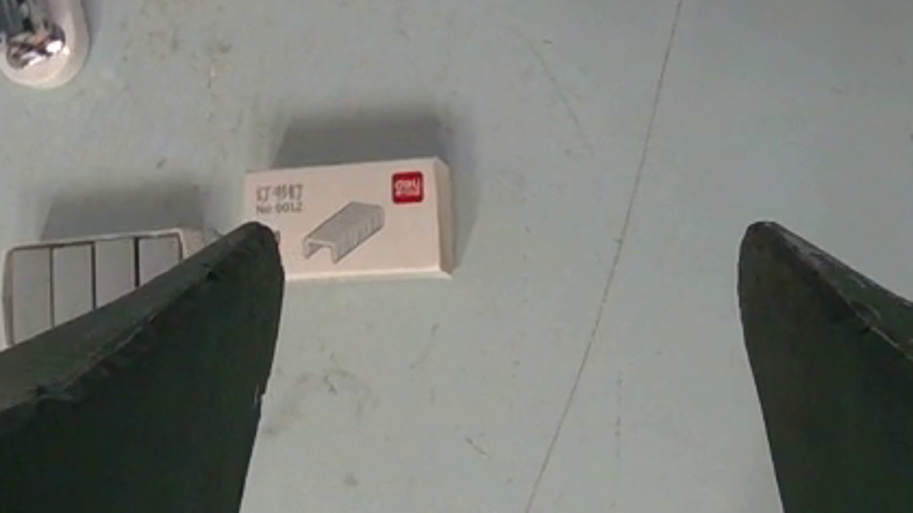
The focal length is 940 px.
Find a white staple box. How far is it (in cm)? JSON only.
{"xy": [351, 218], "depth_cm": 24.8}
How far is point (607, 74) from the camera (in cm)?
26.0
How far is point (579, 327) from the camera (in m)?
0.251
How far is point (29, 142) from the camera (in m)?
0.284
